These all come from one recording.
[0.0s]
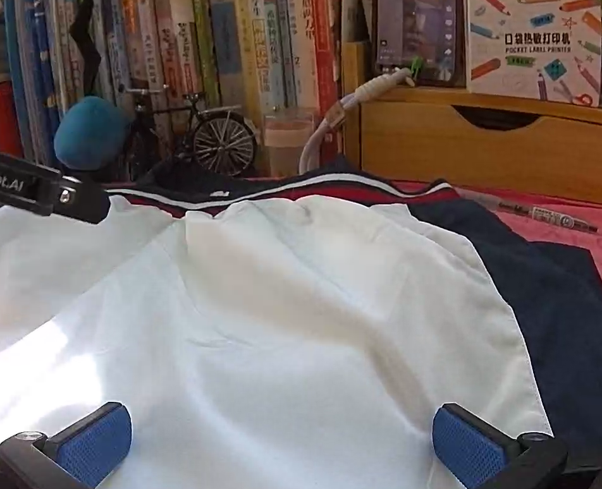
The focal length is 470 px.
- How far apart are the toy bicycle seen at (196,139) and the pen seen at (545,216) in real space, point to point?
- 32.4 centimetres.
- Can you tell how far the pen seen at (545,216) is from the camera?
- 33.4 centimetres.
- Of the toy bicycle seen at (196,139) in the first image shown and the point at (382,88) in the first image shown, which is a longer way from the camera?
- The toy bicycle seen at (196,139) in the first image shown.
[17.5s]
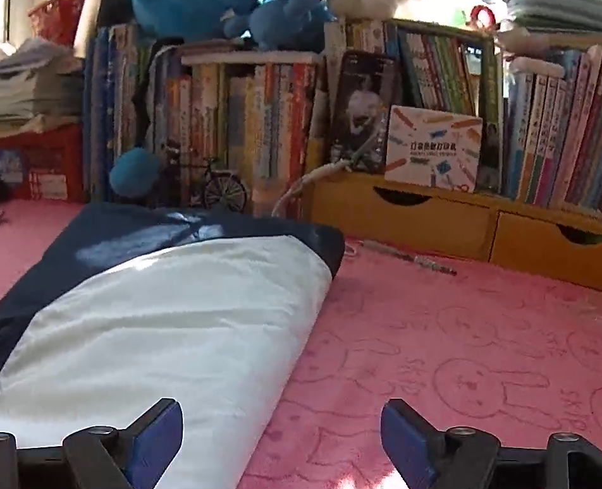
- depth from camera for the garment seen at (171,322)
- 27.5 centimetres.
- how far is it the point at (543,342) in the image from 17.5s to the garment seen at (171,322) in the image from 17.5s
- 40.7 centimetres.
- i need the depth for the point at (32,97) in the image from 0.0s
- 44.5 centimetres.
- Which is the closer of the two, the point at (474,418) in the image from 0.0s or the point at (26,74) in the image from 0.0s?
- The point at (474,418) in the image from 0.0s.
